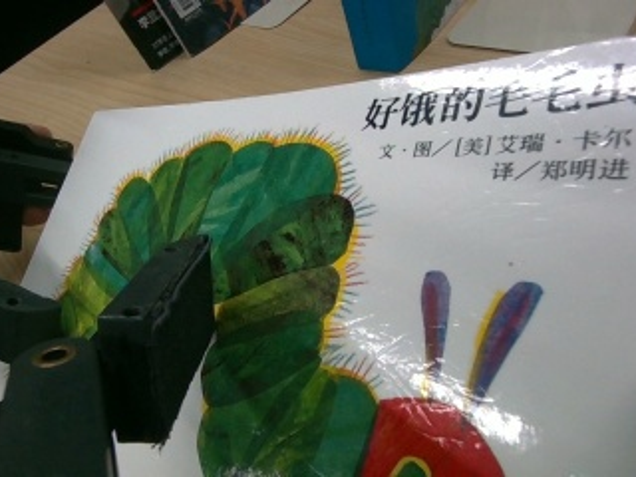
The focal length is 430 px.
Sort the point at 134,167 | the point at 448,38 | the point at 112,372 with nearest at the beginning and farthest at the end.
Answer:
the point at 112,372 → the point at 134,167 → the point at 448,38

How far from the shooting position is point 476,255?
0.249 feet

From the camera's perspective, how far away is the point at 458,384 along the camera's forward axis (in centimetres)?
6.8

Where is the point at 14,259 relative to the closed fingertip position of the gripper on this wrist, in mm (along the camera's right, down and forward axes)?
(-180, 6, 130)

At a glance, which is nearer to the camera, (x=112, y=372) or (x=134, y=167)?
(x=112, y=372)

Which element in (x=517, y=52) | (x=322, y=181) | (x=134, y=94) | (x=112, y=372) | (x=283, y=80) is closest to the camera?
(x=112, y=372)

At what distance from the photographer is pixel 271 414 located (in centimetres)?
8.0

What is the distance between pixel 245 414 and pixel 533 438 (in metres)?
0.049

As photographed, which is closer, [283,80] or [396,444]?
[396,444]

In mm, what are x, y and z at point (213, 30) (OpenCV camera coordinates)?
(-80, -159, 328)

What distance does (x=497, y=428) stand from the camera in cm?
6.3

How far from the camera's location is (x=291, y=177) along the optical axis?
0.326ft

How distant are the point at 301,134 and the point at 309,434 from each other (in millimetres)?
65

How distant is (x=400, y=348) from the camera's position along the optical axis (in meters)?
0.075

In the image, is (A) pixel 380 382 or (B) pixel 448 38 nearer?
(A) pixel 380 382

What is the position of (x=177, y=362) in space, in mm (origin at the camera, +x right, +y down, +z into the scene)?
(-24, 21, 73)

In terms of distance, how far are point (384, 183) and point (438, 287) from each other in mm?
24

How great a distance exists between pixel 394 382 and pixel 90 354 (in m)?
0.047

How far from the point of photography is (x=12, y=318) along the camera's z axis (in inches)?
4.46

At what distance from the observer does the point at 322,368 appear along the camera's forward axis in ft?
0.260

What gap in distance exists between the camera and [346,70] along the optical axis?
9.94 inches

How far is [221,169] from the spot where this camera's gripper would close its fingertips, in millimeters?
40

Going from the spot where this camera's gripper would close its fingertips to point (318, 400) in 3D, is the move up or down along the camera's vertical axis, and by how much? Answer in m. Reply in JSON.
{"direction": "down", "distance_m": 0.022}

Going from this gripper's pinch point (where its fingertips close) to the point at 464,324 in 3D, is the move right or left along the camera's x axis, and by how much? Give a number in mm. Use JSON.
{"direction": "right", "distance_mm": 18}

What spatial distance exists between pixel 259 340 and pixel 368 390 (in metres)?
0.024

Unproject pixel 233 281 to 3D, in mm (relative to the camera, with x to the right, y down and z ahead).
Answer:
(-19, 9, 95)
